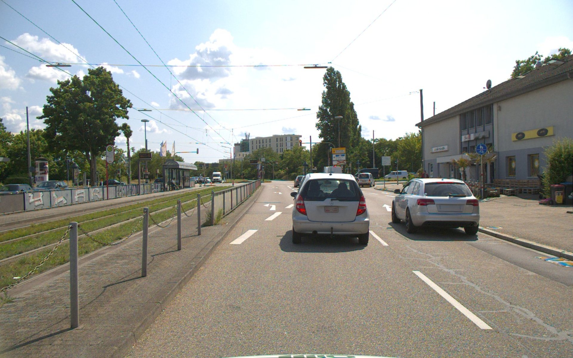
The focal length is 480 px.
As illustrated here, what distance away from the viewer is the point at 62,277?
23.3 feet

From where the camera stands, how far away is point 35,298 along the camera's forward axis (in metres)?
5.85

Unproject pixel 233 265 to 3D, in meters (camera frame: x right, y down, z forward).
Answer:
(-1.00, 1.47, 8.33)

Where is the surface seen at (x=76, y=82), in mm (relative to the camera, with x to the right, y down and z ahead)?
(-23805, -9907, 53474)

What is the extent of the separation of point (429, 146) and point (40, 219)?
42.2 m

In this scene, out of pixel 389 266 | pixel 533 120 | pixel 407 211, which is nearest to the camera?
pixel 389 266

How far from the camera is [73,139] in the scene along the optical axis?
186 feet

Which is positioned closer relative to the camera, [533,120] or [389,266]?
[389,266]

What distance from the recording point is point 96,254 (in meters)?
9.88

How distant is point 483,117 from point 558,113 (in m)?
9.90

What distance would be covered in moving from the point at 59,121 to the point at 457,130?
4091 centimetres

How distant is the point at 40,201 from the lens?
22.6 m

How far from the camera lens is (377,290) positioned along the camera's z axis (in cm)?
650

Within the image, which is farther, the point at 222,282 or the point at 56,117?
the point at 56,117

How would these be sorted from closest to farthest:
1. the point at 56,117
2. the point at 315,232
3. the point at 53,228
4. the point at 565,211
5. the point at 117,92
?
1. the point at 315,232
2. the point at 53,228
3. the point at 565,211
4. the point at 56,117
5. the point at 117,92

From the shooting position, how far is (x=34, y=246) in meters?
11.4

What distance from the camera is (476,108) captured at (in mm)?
40436

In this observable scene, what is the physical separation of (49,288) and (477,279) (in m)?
6.04

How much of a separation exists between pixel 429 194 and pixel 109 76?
175 feet

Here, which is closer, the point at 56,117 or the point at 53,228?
the point at 53,228

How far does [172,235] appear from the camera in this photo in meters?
11.8

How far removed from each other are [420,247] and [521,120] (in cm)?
2696

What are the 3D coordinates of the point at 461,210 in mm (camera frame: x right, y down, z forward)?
(4244, 808, 12015)
